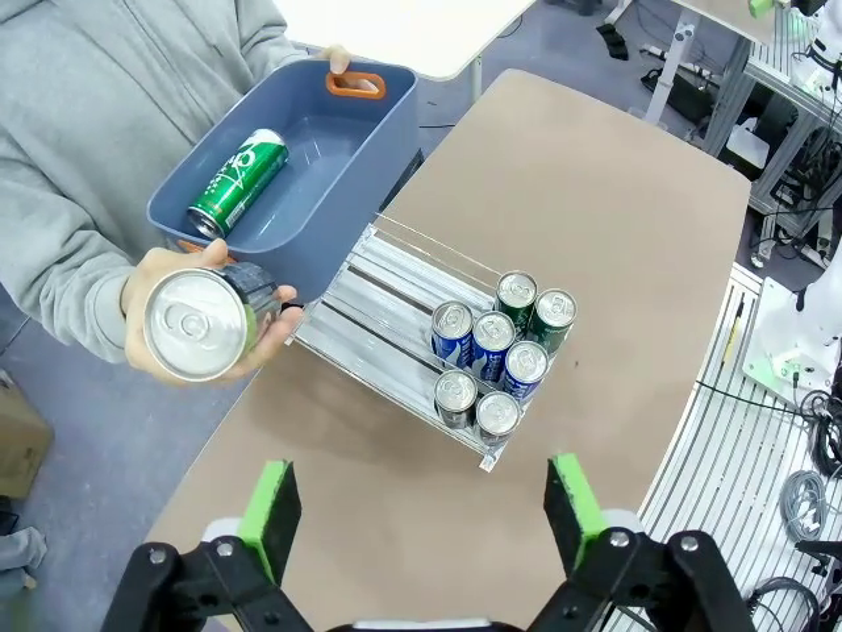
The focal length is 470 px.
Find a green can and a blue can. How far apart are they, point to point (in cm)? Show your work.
Green can: pixel (246, 171), depth: about 50.1 cm
Blue can: pixel (451, 316), depth: about 57.6 cm
Gap across the image: about 29.0 cm
Depth gap = 57.6 - 50.1 = 7.5 cm
Total distance = sqrt(gap across the image^2 + depth gap^2) = sqrt(29.0^2 + 7.5^2) = 30.0 cm
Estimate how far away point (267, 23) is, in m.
0.615
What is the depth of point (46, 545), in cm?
137.2
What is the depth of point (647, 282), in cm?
72.6
